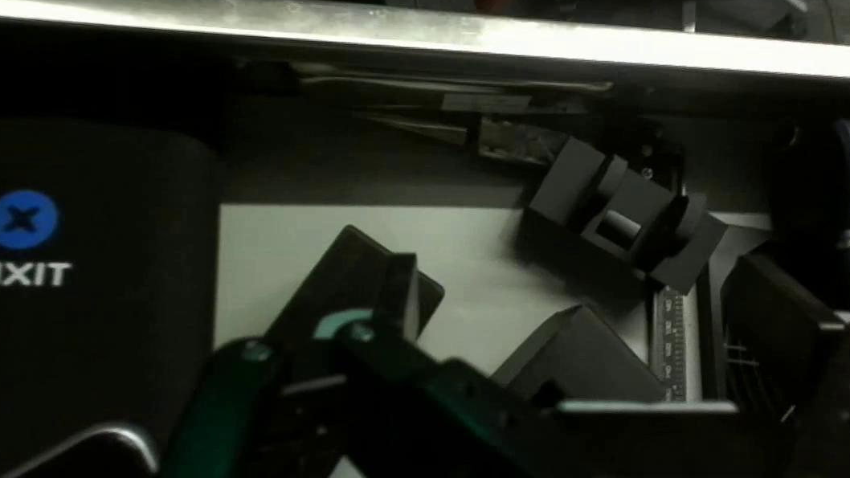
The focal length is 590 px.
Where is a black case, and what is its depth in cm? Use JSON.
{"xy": [79, 354], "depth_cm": 19.8}
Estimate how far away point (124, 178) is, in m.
0.215
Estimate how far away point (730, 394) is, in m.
0.264
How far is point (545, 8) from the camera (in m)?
0.368
